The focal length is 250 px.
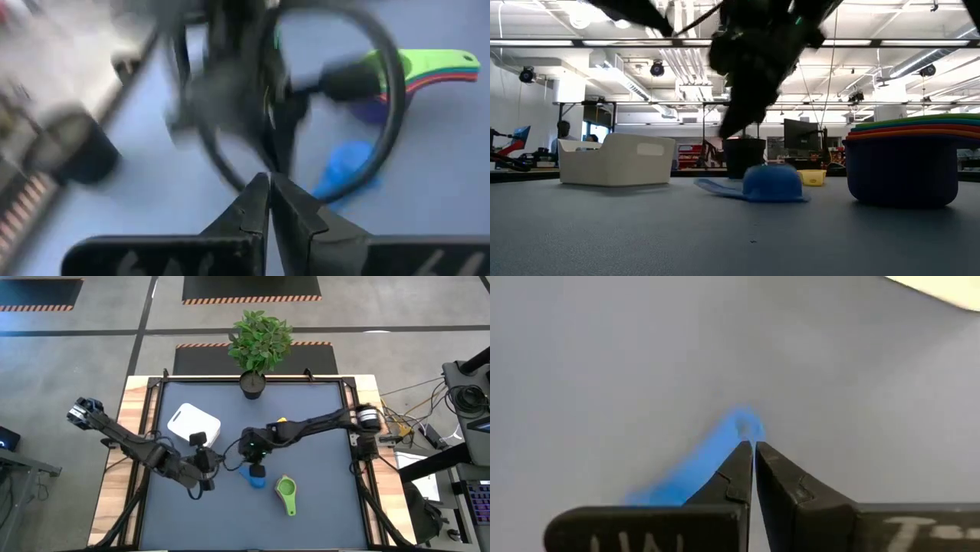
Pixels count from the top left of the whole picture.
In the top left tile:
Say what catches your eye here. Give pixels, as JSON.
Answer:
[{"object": "blue cup", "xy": [346, 172]}]

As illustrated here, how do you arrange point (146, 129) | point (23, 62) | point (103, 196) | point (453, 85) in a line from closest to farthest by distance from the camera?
point (453, 85) → point (103, 196) → point (146, 129) → point (23, 62)

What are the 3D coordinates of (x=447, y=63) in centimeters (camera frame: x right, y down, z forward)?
(22.6, -8.6, 27.5)

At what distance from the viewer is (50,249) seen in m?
0.374

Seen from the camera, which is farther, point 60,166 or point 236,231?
point 60,166

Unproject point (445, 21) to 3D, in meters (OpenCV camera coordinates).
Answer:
(0.317, -0.191, 0.392)

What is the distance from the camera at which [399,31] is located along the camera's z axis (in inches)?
16.11

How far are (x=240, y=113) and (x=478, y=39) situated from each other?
407 mm

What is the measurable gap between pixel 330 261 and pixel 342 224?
1.7cm

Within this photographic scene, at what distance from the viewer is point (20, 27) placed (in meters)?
3.642

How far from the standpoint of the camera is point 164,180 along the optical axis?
381 millimetres

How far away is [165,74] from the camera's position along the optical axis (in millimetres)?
545

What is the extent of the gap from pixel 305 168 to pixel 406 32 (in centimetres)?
29.5

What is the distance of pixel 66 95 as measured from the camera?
236.2cm

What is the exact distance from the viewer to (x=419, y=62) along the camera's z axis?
0.913 feet

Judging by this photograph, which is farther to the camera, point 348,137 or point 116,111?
point 116,111

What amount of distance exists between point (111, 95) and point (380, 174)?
1.777 ft

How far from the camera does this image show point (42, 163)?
35.2 cm
